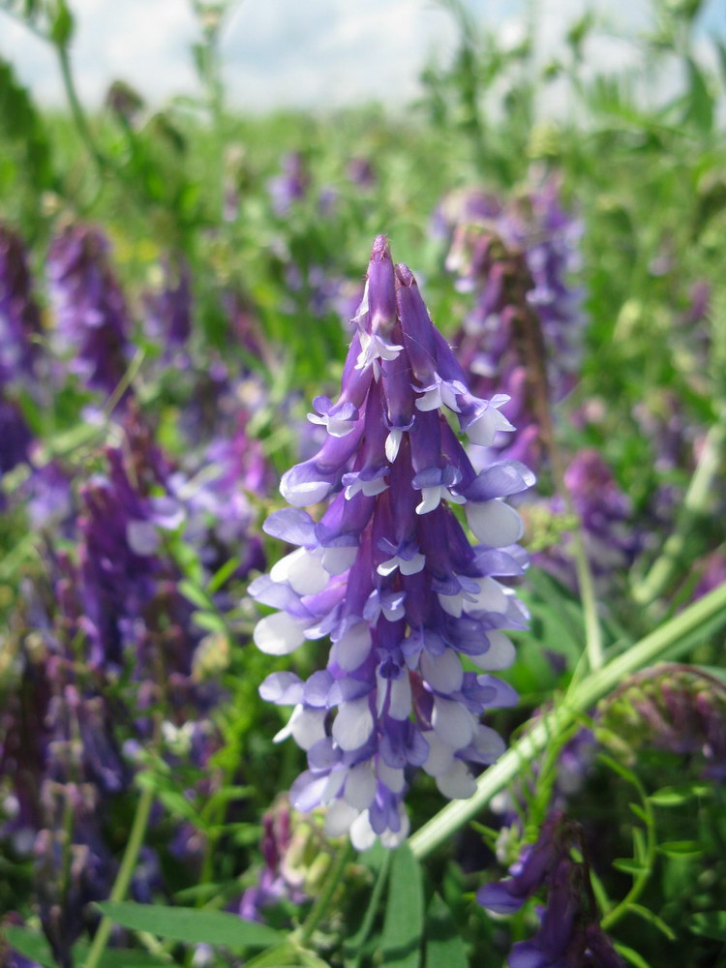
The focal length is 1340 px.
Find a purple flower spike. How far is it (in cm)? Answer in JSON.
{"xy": [395, 574], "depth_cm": 12.5}
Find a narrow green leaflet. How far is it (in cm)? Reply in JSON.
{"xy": [191, 924], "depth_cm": 13.6}
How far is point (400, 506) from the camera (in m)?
0.120
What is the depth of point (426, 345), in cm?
11.9
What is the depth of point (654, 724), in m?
0.140
